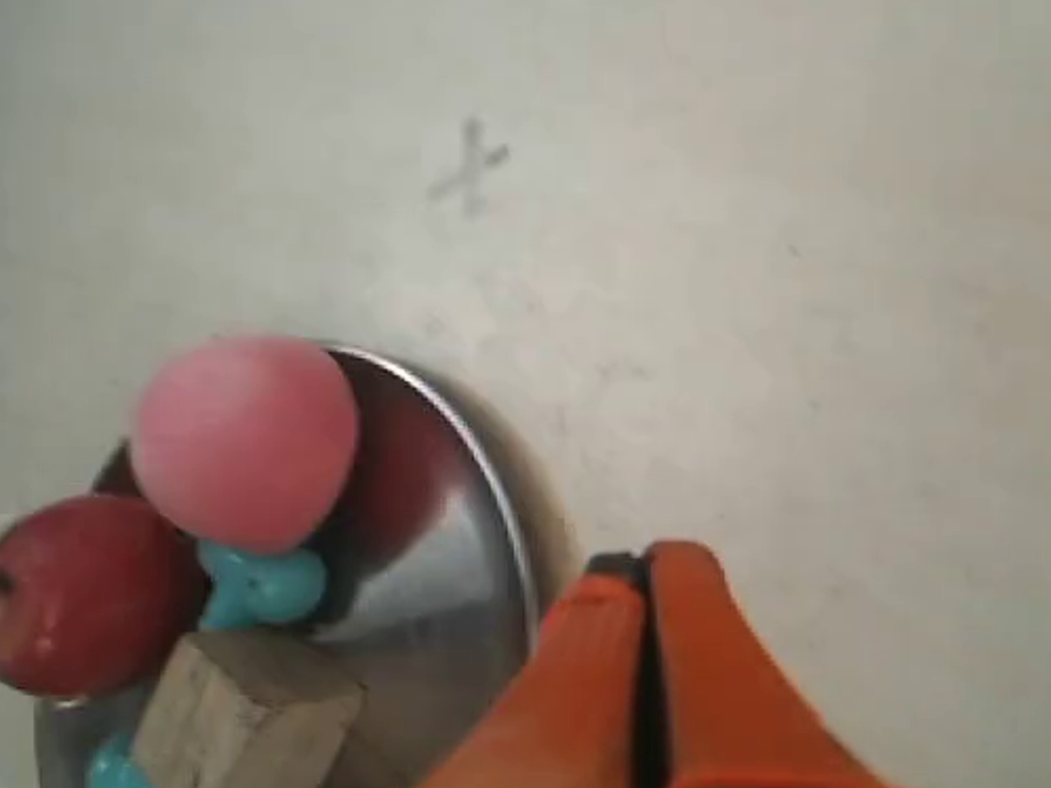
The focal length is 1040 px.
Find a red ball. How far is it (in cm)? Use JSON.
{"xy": [247, 422], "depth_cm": 36.0}
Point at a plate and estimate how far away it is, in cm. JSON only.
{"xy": [430, 612], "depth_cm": 38.8}
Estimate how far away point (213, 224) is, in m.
0.499
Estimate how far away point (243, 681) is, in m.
0.360
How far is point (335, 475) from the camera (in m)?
0.393
